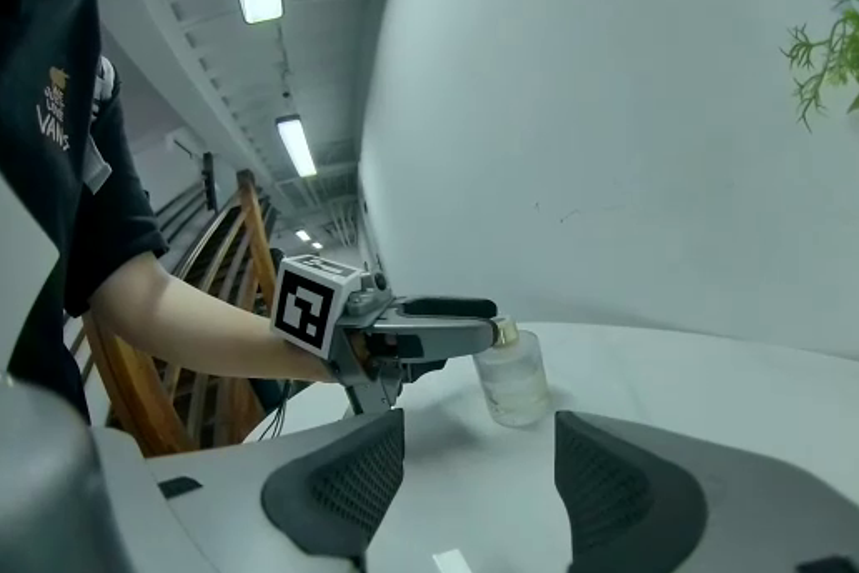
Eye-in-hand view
1. What width must the gripper clear to close on the bottle?
approx. 6.2 centimeters
2. Need depth of the bottle from the camera.
approx. 22.9 centimeters
